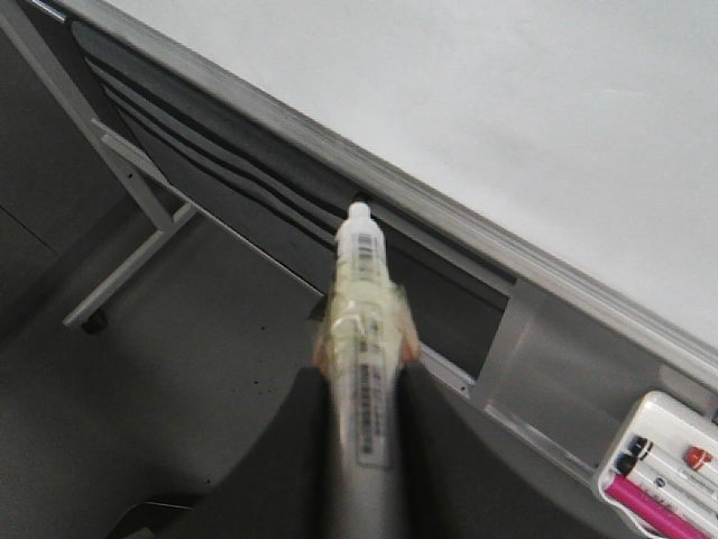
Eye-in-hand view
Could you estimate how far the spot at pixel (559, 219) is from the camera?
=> About 11 inches
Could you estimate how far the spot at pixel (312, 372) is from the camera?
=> About 4 inches
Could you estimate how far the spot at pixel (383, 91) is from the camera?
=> About 12 inches
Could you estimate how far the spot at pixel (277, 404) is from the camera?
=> About 44 inches
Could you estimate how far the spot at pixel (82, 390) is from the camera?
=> About 46 inches
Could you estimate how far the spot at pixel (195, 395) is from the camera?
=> About 45 inches
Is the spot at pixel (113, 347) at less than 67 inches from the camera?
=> Yes
